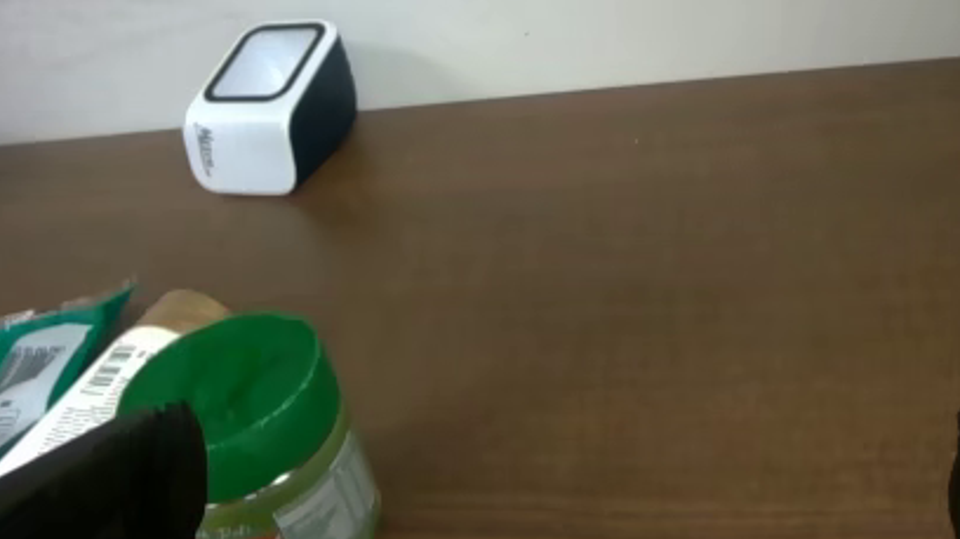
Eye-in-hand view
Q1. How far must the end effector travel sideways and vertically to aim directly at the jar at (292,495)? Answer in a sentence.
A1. The offset is 8.4 cm left and 12.2 cm down.

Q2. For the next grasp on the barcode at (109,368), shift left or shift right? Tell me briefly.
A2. Looks like left.

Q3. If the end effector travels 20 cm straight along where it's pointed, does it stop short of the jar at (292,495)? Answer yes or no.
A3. No

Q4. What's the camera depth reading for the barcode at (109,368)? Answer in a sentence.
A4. The camera is 32.3 cm from the barcode at (109,368).

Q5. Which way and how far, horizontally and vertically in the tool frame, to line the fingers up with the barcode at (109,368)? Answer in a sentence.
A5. The alignment correction needed for the barcode at (109,368) in the gripper's own frame is 19.2 cm left and 13.8 cm down.

